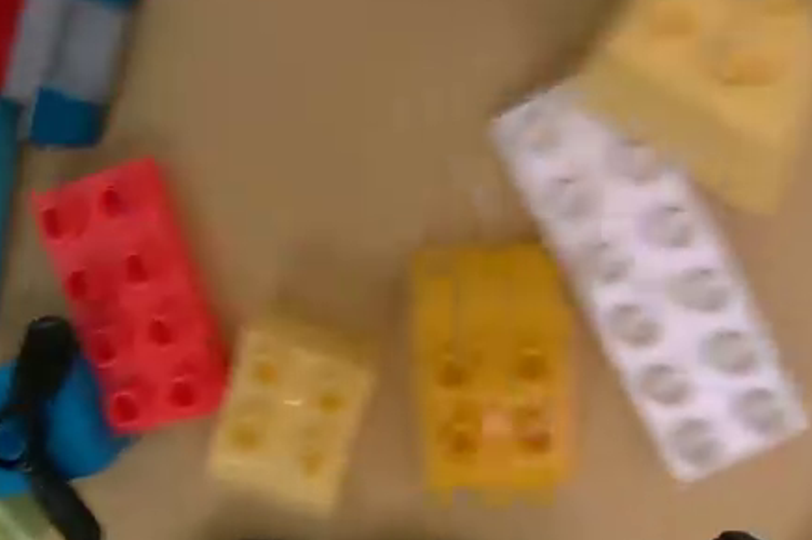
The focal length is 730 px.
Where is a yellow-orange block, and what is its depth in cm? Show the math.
Pixel: (494, 369)
Edges: (492, 246), (492, 490)
Apparent span = 490 - 246 = 244 px
Physical span ~ 5.5 cm
Depth = focal length * physical span / apparent span = 730 * 5.5 / 244 = 16.5 cm
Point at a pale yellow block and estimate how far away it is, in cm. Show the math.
Pixel: (293, 412)
Edges: (265, 494), (318, 329)
Apparent span = sqrt((318 - 265)**2 + (494 - 329)**2) = 173 px
Physical span ~ 4.1 cm
Depth = focal length * physical span / apparent span = 730 * 4.1 / 173 = 17.3 cm
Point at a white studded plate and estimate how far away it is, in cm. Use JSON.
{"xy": [652, 280], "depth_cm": 16.1}
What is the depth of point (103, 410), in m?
0.18
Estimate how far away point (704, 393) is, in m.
0.17
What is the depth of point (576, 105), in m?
0.15
